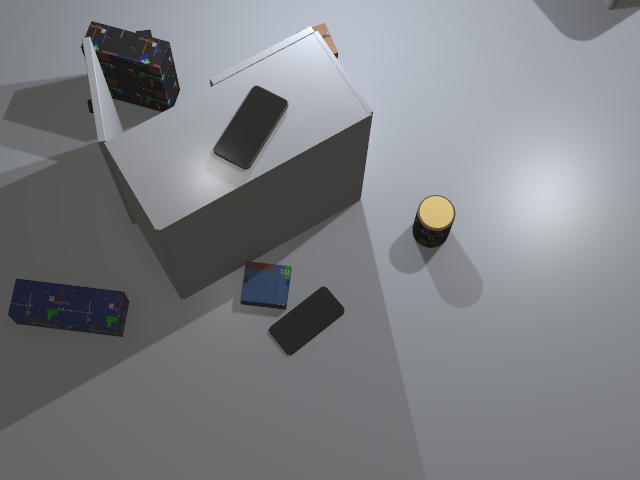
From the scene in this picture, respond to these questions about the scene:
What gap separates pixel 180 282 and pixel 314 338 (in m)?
0.287

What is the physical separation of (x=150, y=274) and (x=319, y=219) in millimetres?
355

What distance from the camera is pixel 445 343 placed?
6.962 feet

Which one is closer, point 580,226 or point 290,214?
point 290,214

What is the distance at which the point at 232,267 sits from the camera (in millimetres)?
2138

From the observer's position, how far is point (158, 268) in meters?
2.164

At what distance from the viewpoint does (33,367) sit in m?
2.092

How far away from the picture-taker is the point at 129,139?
1.824m

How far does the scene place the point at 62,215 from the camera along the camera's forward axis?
7.212 ft

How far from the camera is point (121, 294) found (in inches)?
81.62

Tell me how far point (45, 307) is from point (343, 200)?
61.4 cm

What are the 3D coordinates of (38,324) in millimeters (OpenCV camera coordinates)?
(-546, 164, 2101)

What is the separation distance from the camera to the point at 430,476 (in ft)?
6.677

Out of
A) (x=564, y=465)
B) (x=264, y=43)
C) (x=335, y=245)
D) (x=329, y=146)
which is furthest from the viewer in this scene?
(x=264, y=43)

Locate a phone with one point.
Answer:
(251, 127)

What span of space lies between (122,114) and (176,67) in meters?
0.156

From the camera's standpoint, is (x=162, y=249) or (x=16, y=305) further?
(x=16, y=305)

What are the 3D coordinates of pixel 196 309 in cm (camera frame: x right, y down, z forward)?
(-24.4, 13.7, 213.6)
